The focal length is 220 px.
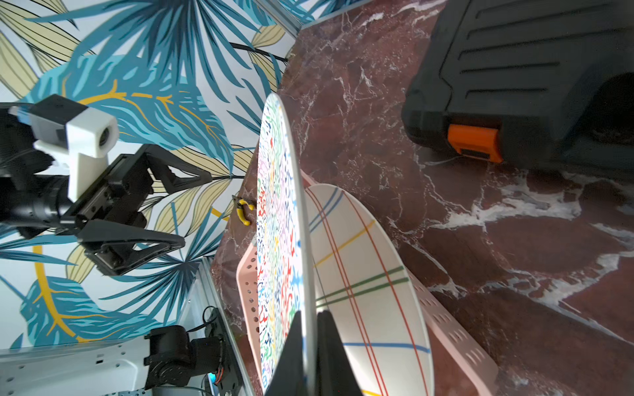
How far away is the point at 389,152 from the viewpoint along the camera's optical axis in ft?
1.041

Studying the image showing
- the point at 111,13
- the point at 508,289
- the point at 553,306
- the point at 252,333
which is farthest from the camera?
the point at 111,13

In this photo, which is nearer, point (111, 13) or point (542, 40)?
point (542, 40)

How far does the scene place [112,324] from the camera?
0.646 metres

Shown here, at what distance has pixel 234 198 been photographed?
25.54 inches

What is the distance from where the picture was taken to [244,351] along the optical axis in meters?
0.450

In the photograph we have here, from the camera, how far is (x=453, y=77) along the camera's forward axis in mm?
195

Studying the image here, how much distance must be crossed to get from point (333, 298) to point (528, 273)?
7.29 inches

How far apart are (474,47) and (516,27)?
0.089 feet

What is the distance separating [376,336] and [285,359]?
0.175 meters

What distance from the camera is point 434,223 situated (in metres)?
0.251

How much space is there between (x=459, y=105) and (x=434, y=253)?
5.62 inches

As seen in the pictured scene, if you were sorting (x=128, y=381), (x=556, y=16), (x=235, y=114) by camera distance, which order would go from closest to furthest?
(x=556, y=16) → (x=128, y=381) → (x=235, y=114)

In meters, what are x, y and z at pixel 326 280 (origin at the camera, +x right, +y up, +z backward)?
(0.019, -0.102, -0.282)

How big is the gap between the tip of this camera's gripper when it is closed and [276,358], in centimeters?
9.5

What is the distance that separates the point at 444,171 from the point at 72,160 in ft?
1.217

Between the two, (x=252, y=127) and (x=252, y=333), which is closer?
(x=252, y=333)

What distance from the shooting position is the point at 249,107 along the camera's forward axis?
679 millimetres

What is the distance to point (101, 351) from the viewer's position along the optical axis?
1.215ft

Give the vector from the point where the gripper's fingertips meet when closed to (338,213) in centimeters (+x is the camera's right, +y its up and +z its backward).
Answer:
(2.9, 3.2, -14.6)

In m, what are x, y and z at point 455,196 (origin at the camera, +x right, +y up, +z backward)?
(0.157, -0.002, -0.242)

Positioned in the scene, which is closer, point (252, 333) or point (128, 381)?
point (252, 333)

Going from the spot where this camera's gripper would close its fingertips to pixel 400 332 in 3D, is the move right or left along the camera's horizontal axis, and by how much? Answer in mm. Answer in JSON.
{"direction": "right", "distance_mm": 72}

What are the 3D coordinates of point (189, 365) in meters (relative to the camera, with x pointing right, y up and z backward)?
(-0.232, -0.302, -0.422)

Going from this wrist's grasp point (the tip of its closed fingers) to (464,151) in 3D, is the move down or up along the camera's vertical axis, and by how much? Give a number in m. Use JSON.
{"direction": "up", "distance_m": 0.089}

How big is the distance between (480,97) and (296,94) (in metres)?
0.444

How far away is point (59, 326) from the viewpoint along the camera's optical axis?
1.892 feet
